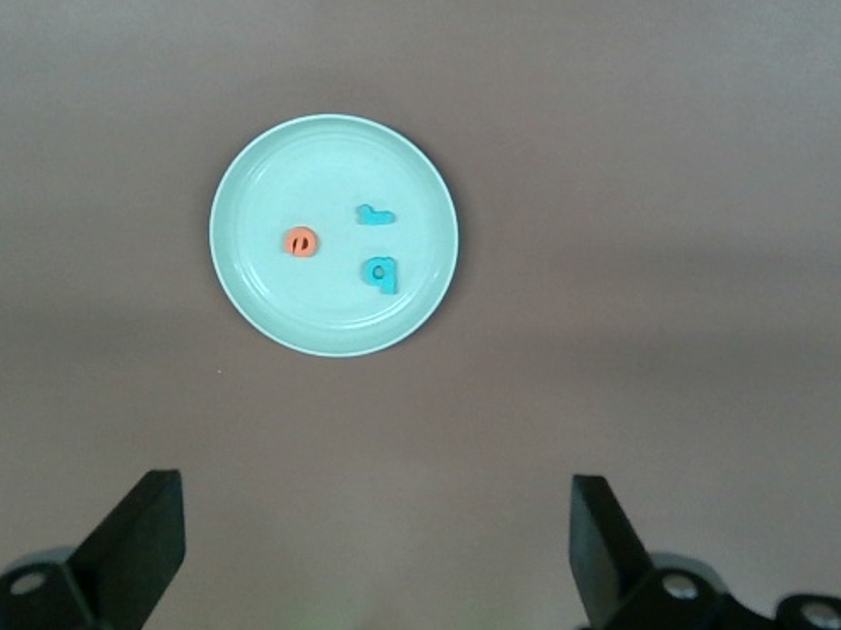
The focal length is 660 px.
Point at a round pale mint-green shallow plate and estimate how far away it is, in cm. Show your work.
Pixel: (310, 171)
Opposite edges: (210, 235), (457, 235)
Span in the image = 457 - 210 = 247 px
Real span ~ 19.8 cm
Distance = focal length * real span / span in the image = 660 * 19.8 / 247 = 52.9 cm
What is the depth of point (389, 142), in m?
0.515
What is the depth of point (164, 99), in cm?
52.7
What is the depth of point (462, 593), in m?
0.634
